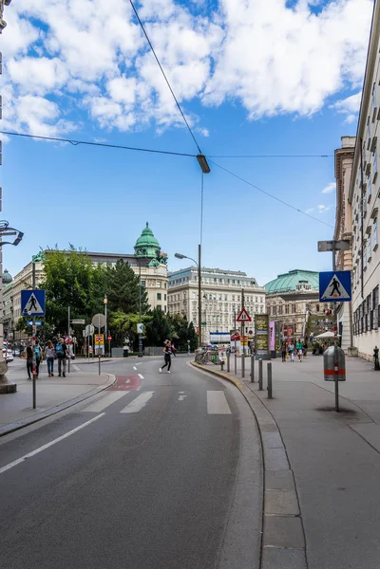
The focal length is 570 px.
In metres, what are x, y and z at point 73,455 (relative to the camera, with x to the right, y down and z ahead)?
(-1.61, 2.37, 7.96)

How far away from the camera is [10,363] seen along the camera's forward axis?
4850 centimetres

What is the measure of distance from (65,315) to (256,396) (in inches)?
2198

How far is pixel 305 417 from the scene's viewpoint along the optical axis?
419 inches

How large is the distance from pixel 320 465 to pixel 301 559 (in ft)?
9.54

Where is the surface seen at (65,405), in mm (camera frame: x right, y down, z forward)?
(-3043, 2950, 14000)

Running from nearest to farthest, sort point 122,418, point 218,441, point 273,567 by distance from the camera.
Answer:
point 273,567 → point 218,441 → point 122,418

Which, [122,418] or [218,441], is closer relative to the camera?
[218,441]

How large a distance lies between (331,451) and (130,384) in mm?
14116

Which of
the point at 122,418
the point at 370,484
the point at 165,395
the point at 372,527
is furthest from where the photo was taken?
the point at 165,395

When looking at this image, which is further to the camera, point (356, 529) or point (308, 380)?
point (308, 380)

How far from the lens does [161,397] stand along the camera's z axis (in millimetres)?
15875

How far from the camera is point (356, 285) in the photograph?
4553cm

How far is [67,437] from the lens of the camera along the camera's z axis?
9.45 meters

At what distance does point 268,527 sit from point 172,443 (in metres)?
4.07

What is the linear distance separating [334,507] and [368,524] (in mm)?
504

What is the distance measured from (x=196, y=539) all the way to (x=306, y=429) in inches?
203

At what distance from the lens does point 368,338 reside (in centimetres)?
3388

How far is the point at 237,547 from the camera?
4449 millimetres

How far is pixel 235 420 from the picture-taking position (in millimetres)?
11172

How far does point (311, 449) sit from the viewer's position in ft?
25.6

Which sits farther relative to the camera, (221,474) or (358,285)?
(358,285)

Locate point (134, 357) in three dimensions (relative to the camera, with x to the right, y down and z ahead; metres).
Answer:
(-6.45, 8.43, 66.69)
